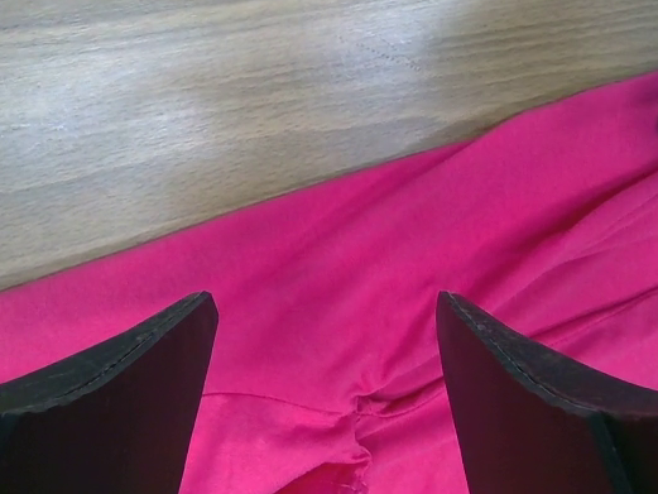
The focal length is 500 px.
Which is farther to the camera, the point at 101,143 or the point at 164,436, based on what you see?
the point at 101,143

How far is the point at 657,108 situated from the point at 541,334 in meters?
0.124

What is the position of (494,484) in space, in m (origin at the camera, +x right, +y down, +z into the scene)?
(0.033, 0.047, 0.095)

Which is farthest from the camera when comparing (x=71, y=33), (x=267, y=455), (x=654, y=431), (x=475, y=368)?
(x=267, y=455)

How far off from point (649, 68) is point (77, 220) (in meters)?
0.269

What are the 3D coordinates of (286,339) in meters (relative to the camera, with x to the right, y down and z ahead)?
(-0.020, 0.042, 0.227)

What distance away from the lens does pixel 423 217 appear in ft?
0.731

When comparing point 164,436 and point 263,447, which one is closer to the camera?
point 164,436

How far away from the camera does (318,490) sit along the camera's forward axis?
22.5 cm

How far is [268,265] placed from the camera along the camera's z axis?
0.721 ft

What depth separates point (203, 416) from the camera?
0.744ft

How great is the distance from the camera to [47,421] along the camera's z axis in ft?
0.221

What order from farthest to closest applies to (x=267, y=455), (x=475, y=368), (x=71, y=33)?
(x=267, y=455) > (x=71, y=33) > (x=475, y=368)

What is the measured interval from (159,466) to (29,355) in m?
0.141

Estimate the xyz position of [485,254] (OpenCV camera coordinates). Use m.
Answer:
(0.075, 0.004, 0.234)

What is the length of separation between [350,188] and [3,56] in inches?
5.62

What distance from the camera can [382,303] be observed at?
0.229 metres

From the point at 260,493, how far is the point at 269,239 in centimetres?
11.2

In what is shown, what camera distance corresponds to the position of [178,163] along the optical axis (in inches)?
8.17

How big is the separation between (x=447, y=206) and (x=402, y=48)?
0.071 metres

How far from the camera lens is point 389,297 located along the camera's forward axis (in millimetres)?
230

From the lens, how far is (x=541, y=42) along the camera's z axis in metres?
0.218
